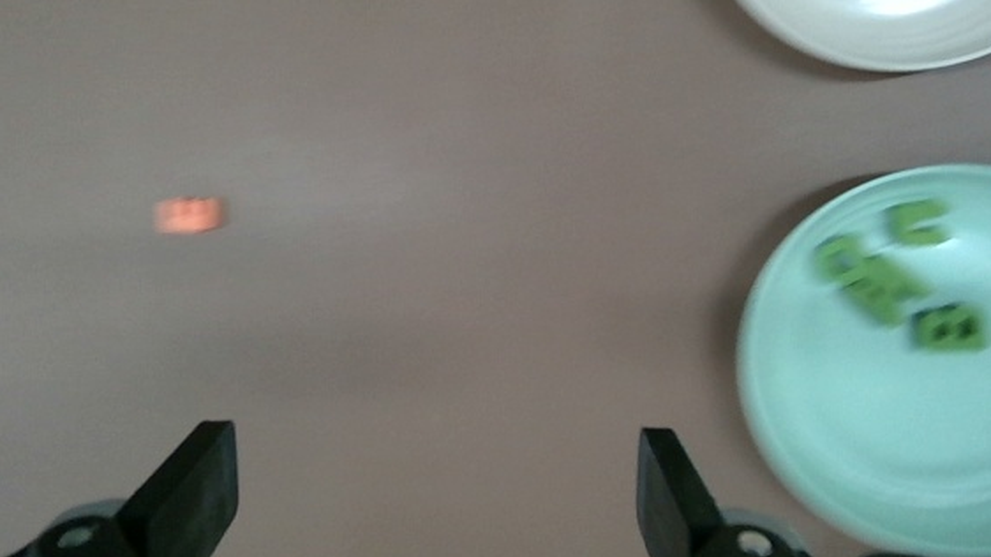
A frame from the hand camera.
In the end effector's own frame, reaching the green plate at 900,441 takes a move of 23.4 cm right, 8.3 cm down and 19.1 cm forward.
